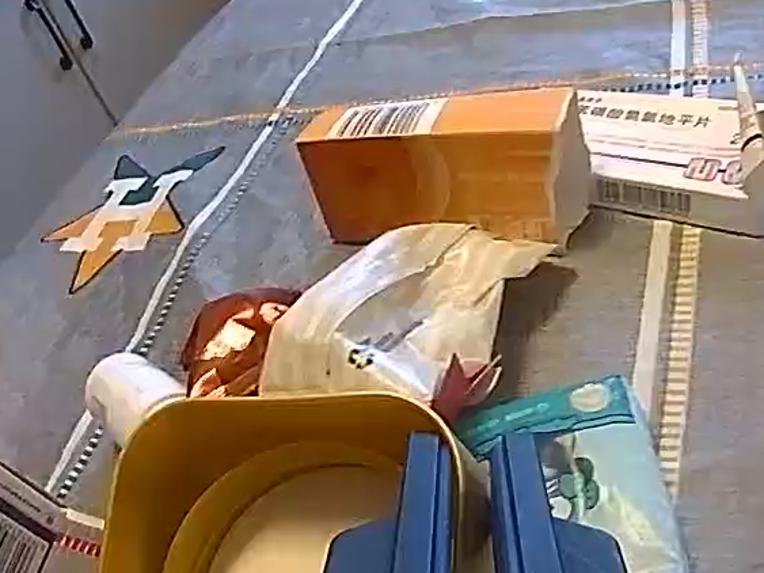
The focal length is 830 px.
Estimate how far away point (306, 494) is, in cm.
13.5
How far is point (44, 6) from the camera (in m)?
1.092
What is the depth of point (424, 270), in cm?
25.7
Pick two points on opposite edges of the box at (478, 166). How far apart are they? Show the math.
Real span: about 10.8 cm
Opposite edges: (304, 166), (589, 166)
Span in pixels = 589 - 304 = 285 px
